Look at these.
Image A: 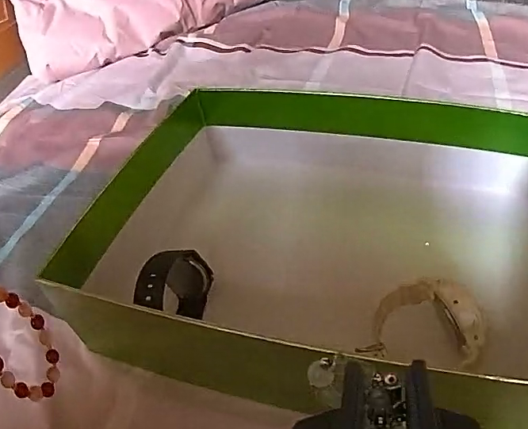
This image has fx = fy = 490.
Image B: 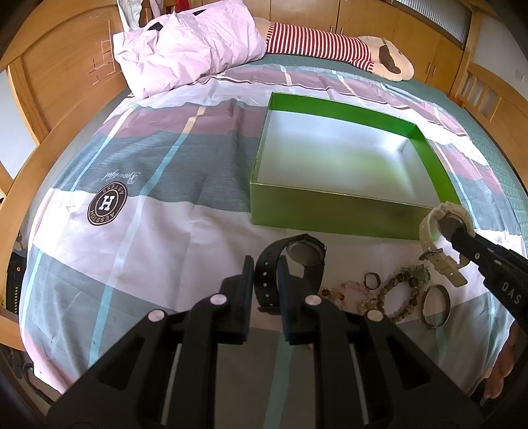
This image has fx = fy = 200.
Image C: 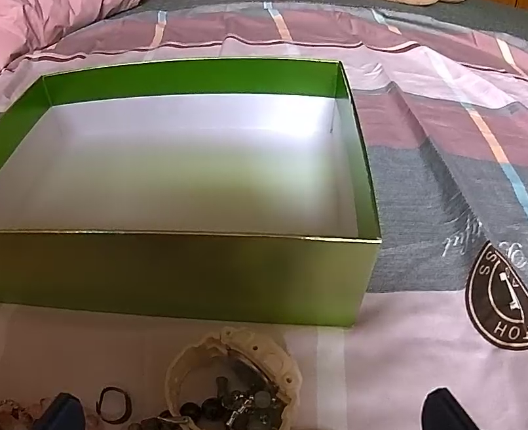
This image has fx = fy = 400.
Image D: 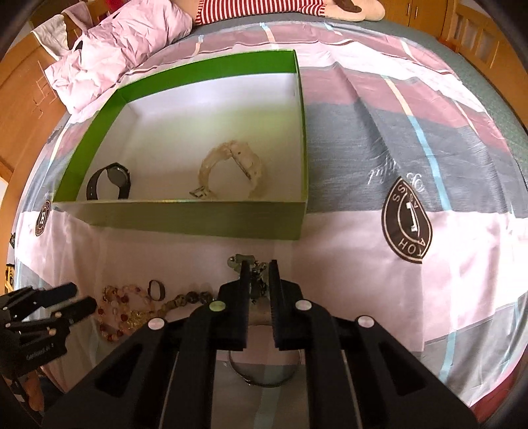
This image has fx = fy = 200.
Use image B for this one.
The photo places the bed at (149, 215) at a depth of 23.4 cm.
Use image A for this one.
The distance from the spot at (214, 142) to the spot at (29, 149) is 27.2 cm.
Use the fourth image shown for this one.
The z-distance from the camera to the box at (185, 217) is 13.8 cm.
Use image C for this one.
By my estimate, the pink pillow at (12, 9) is 52.8 cm from the camera.
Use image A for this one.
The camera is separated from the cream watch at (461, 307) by 22.4 cm.
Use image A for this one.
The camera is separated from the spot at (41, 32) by 64.4 cm.
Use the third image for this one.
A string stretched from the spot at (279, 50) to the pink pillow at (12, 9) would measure 46.3 cm.
